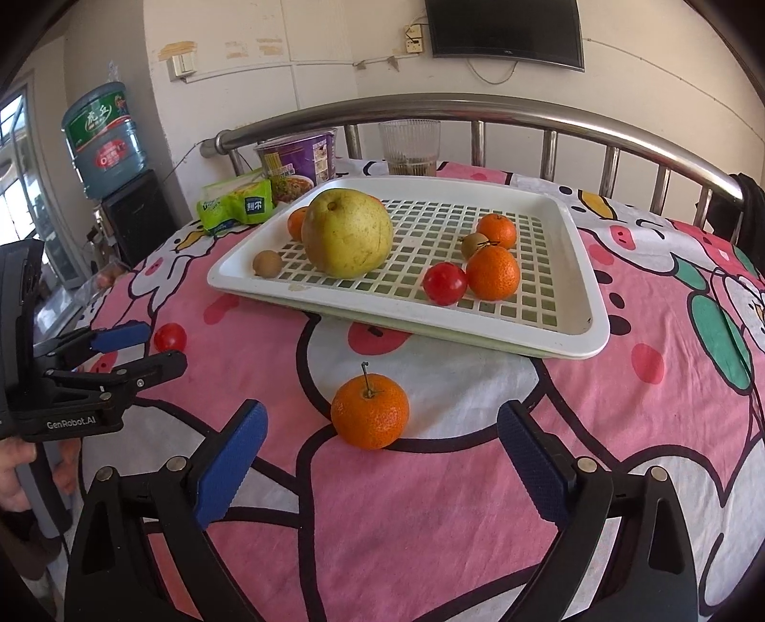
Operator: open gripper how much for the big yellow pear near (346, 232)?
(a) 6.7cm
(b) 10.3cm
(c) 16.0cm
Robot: a
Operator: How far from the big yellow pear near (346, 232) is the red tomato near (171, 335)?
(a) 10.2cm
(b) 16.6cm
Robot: b
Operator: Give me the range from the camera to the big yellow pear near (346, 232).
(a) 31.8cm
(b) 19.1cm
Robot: b
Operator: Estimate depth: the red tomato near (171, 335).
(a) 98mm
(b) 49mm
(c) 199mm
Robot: c
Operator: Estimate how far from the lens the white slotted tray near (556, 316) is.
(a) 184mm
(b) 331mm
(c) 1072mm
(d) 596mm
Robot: a
